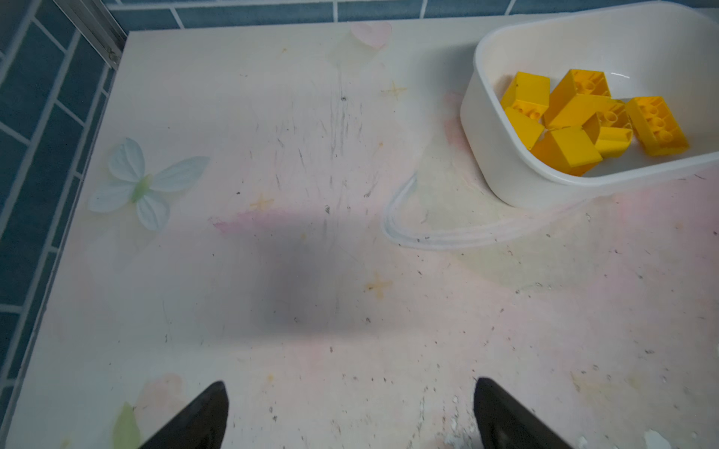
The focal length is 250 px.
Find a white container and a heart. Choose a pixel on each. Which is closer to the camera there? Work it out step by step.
White container: at (652, 44), depth ≈ 26.9 cm
Heart: at (373, 33), depth ≈ 33.3 cm
Compare the depths: 26.9 < 33.3
Closer to the camera: white container
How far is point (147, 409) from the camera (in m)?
0.20
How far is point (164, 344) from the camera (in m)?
0.21
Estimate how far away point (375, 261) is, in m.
0.23
